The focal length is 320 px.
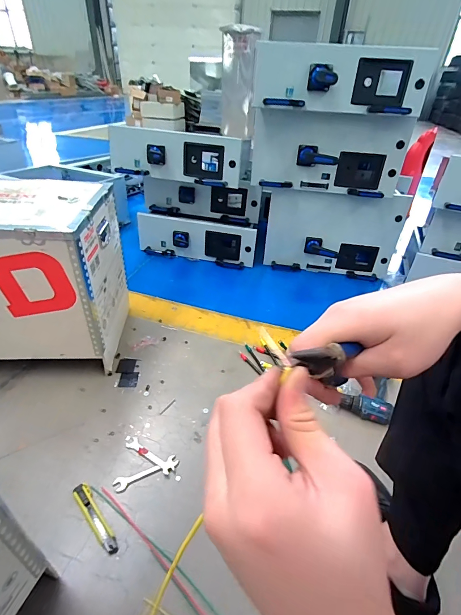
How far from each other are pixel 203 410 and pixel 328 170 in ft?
3.319

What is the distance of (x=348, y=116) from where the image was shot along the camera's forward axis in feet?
3.757

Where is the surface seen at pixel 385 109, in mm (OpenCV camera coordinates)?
(538, -688, 1120)

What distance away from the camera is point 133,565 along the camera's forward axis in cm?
61.1

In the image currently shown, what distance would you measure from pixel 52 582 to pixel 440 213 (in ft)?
5.200

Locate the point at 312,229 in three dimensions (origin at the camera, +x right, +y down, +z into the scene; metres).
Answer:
(0.371, -0.356, 1.462)

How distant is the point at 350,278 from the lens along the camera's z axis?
5.059 feet

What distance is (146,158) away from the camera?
1.386m

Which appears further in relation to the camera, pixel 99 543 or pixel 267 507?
pixel 99 543

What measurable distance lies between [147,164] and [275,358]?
1.006 metres

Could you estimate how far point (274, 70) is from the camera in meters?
1.076

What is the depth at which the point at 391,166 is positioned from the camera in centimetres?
124.6

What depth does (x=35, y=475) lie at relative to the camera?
0.719 metres

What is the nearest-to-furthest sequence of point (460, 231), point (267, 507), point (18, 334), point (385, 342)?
point (267, 507) → point (385, 342) → point (18, 334) → point (460, 231)

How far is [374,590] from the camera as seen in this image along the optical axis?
0.471 feet

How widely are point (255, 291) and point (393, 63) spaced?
0.972 meters

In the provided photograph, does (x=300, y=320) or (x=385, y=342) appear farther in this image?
(x=300, y=320)

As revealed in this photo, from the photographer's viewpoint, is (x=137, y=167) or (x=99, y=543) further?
(x=137, y=167)

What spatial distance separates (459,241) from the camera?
4.251ft

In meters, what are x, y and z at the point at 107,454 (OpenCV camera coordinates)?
(-0.299, 0.356, 0.781)

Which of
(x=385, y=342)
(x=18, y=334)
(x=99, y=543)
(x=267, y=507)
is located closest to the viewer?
(x=267, y=507)

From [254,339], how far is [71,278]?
0.638 meters

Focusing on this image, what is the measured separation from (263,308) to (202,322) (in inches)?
17.57
